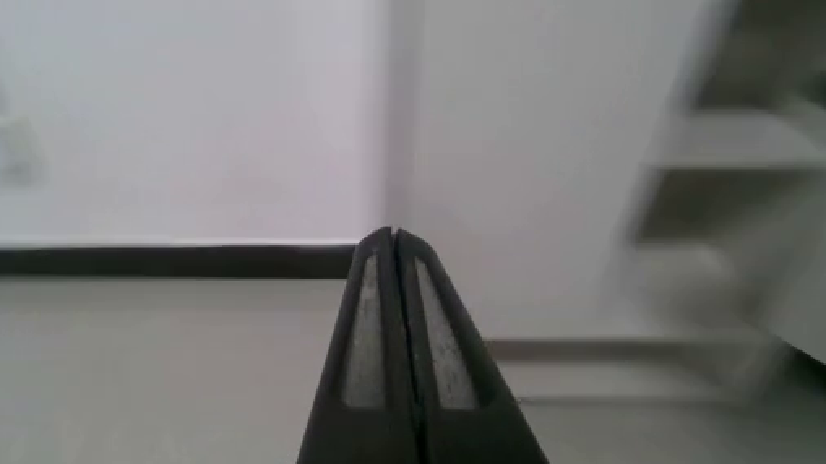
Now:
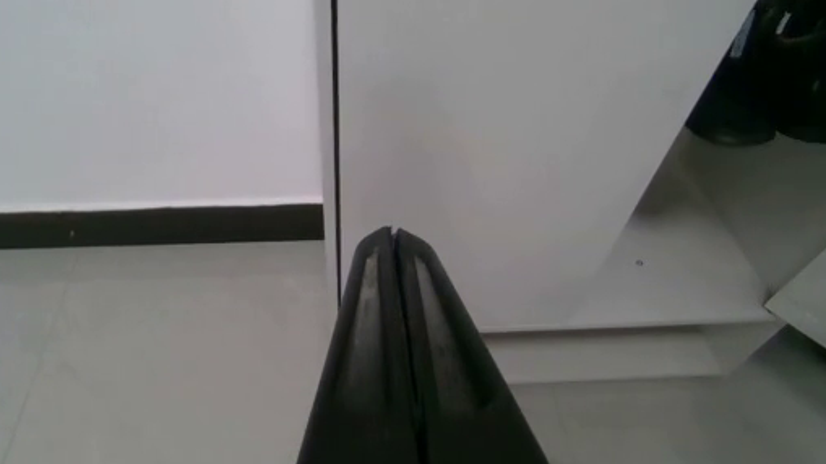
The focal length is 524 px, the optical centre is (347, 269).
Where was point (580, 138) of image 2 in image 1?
[576, 162]
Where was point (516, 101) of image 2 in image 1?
[528, 132]
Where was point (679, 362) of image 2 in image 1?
[680, 381]
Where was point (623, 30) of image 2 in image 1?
[601, 82]
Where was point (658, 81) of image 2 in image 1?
[629, 120]
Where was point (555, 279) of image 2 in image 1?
[564, 285]
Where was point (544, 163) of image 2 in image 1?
[550, 181]
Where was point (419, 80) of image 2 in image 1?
[459, 115]
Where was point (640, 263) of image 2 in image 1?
[637, 286]
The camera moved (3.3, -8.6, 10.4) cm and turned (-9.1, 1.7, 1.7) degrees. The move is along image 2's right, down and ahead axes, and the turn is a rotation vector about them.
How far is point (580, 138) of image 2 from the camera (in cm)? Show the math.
Same point in image 1: (576, 162)
Lens distortion: small
Without the rotation = (576, 162) rotated by (9.1, -1.7, -1.7) degrees = (563, 67)
Disparity in y = 67 - 138 = -71 px
Pixels from centre = 67 - 269 = -202 px
Depth = (focal length · move down - pixels from centre · move ahead) / disparity = (524 · (-8.6) - (-202) · 10.4) / (-71) = (-4506.4 - (-2100.8)) / (-71) = -2405.6 / (-71) = 33.9 cm
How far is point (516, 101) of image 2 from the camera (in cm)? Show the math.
Same point in image 1: (528, 132)
Lens distortion: small
Without the rotation = (528, 132) rotated by (9.1, -1.7, -1.7) degrees = (515, 35)
Disparity in y = 35 - 101 = -66 px
Pixels from centre = 35 - 269 = -234 px
Depth = (focal length · move down - pixels from centre · move ahead) / disparity = (524 · (-8.6) - (-234) · 10.4) / (-66) = (-4506.4 - (-2433.6)) / (-66) = -2072.8 / (-66) = 31.4 cm
